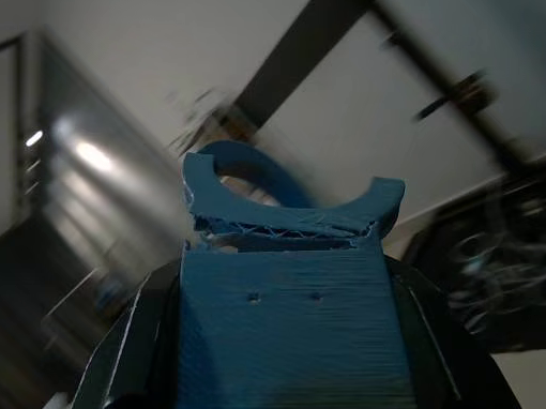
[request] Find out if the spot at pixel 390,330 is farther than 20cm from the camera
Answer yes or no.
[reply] No
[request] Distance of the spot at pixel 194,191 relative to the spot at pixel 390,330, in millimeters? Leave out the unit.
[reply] 50
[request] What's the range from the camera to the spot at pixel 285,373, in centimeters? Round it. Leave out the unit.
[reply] 7
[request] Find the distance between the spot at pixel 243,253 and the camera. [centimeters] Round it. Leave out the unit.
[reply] 9
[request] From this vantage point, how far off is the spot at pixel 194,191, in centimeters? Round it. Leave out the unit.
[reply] 10
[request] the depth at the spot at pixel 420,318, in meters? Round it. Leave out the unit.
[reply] 0.08
